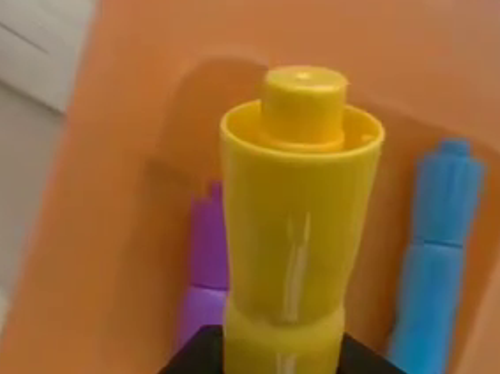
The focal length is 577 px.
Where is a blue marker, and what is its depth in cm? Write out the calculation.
Location: (432, 279)
Opposite edges: (406, 257), (463, 267)
Size in the image = sqrt((463 - 406)**2 + (267 - 257)**2) = 58 px
Real size ~ 1.6 cm
Distance from the camera = focal length * real size / size in the image = 577 * 1.6 / 58 = 15.9 cm
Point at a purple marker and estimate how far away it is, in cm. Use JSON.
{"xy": [204, 275], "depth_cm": 16.3}
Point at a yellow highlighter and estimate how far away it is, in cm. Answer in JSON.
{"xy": [299, 246], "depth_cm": 7.2}
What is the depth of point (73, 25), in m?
0.166
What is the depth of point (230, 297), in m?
0.083
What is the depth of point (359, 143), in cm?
7.2
